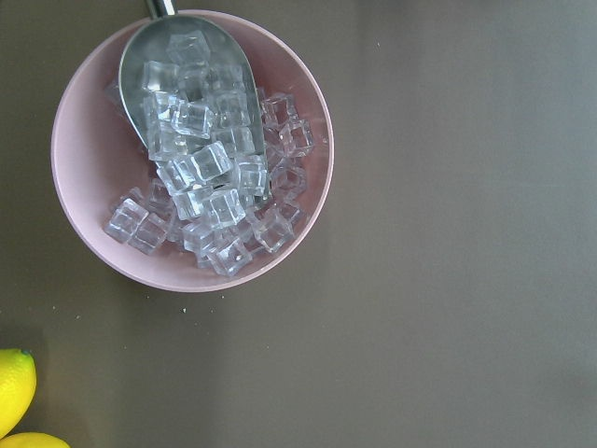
Prompt: Roughly how far is the surface at <352, 35> from the surface at <545, 407> in the actual scene? [centimetres] Number only.
Response: 39

Prompt: From the camera, how far is the surface at <545, 407>? [centimetres] Number only.
Response: 40

Prompt: How far does the camera sit from the surface at <81, 51>? [centimetres] Number only.
Response: 40

Prompt: Can you measure the surface at <576, 160> to the surface at <410, 128>? [centimetres] Number only.
Response: 16

Prompt: Say whether the surface at <145, 159> is located less than 82 cm from the camera that shot this.
Response: Yep.

Prompt: Is the surface at <576, 160> further back in the scene than the surface at <69, 146>?
Response: Yep.

Prompt: I'd like the distance from the camera to the surface at <352, 35>. [centimetres] Number only.
Response: 40

Prompt: Depth reading at the surface at <410, 128>? [centimetres] Number only.
Response: 40

